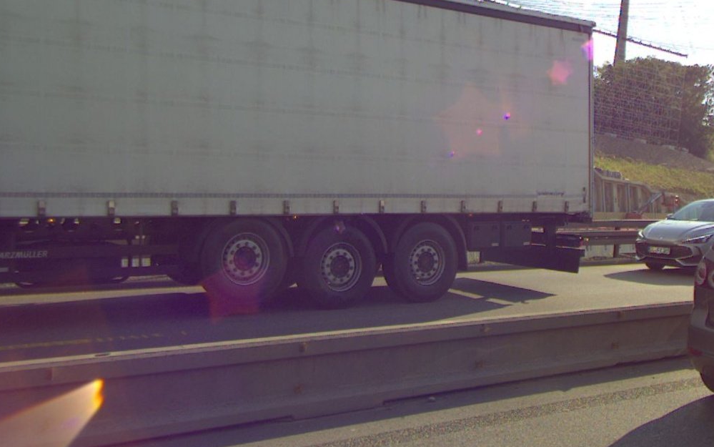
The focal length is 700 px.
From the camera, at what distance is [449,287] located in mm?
10143

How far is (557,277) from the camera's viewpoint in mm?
11714

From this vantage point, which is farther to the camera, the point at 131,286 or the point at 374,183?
the point at 131,286

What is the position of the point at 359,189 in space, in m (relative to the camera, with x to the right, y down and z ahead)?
(0.05, -0.42, 8.94)

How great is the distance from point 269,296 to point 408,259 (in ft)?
6.26

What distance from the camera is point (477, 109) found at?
9818 mm

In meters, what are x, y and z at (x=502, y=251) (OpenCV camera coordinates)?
(2.59, 0.47, 12.41)

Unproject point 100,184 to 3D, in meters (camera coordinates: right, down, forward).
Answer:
(-2.67, -0.40, 7.50)

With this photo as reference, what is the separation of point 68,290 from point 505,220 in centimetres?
606

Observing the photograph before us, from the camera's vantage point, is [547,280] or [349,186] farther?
[547,280]

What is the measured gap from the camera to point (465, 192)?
9746mm

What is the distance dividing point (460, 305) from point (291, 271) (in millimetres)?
3057

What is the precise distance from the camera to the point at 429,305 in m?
8.90

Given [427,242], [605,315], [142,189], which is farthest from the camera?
[427,242]

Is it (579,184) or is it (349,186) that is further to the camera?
(579,184)

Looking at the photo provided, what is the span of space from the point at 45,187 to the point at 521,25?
6754mm

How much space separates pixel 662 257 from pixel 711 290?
38 cm

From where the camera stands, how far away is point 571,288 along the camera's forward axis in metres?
10.4

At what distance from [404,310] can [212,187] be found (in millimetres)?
2627

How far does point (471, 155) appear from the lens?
9.79 meters

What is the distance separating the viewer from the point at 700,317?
12.8ft

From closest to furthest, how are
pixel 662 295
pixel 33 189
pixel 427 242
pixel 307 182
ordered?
pixel 662 295
pixel 33 189
pixel 307 182
pixel 427 242

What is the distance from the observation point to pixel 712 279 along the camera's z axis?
152 inches
